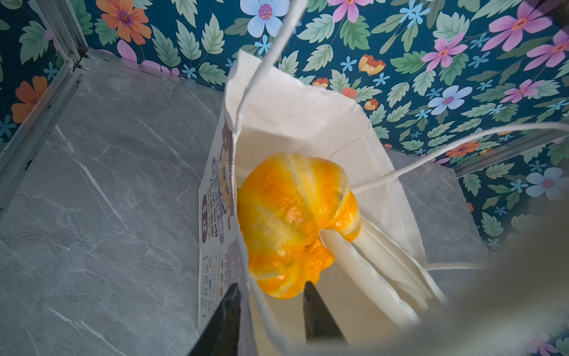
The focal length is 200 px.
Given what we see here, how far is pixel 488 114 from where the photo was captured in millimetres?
543

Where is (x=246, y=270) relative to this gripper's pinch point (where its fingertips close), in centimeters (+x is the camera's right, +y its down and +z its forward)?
(-1.1, -1.4, -0.7)

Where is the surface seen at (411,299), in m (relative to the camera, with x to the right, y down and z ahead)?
(0.089, 0.072, 0.128)

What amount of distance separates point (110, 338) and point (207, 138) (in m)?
0.33

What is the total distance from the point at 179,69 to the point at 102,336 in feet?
1.55

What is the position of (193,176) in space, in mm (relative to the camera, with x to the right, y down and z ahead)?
(-151, -6, 378)

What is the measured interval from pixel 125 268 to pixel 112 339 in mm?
80

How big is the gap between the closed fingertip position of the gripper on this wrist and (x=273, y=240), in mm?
32

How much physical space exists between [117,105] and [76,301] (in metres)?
0.31

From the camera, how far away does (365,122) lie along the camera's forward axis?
17.3 cm

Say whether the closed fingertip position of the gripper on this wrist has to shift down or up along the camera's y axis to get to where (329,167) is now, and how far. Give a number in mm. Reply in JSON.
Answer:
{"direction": "up", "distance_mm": 58}

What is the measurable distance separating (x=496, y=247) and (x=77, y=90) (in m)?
1.18

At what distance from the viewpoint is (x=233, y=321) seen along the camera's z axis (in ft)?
0.24

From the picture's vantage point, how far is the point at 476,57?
41.7cm

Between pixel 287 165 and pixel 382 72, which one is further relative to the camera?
pixel 382 72

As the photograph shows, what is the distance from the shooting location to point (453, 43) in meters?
0.40

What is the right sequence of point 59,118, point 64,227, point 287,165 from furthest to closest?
1. point 59,118
2. point 64,227
3. point 287,165

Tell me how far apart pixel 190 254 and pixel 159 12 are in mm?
412

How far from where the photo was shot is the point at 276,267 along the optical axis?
4.82 inches

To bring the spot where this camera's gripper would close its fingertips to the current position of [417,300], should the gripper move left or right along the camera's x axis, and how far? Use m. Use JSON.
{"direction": "right", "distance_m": 0.092}

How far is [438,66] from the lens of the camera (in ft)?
1.43

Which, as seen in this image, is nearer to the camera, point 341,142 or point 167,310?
point 341,142

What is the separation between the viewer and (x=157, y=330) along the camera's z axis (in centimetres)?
27.7

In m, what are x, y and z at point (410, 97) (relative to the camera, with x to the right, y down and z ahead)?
(0.352, -0.197, 0.505)

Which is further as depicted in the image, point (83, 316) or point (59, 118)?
point (59, 118)

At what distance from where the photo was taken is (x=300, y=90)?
16.4 centimetres

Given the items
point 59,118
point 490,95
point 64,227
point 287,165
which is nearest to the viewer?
point 287,165
